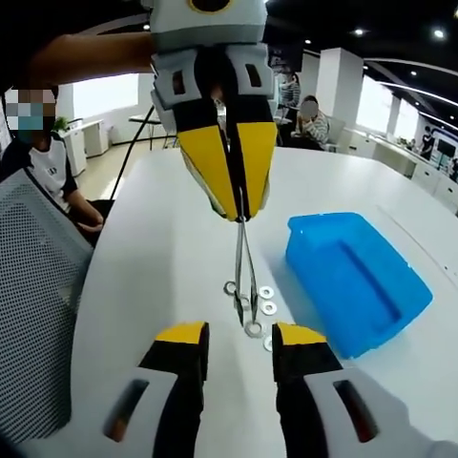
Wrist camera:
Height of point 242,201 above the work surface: 5.1 inches
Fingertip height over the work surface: 2.0 inches
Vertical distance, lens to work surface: 6.9 inches
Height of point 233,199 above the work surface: 5.2 inches
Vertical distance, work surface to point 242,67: 7.8 inches
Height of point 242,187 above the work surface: 5.3 inches
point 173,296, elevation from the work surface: 0.0 inches
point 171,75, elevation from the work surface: 7.6 inches
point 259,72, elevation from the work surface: 7.7 inches
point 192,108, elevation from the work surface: 6.7 inches
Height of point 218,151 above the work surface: 5.9 inches
